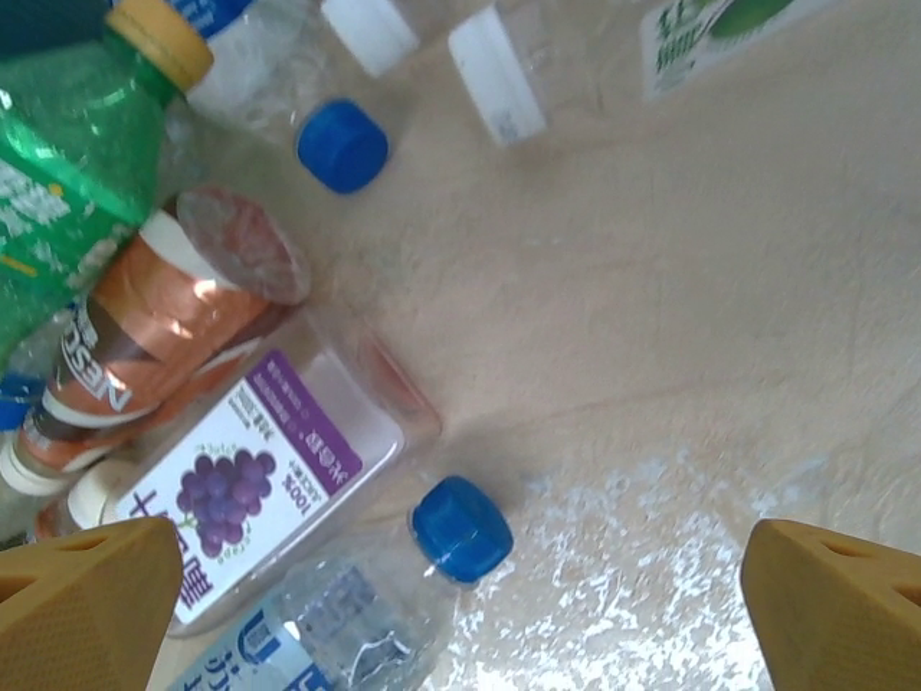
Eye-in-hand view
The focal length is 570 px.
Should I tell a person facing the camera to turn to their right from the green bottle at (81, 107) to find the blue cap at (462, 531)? no
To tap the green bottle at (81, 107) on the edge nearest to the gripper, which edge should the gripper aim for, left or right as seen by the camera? right
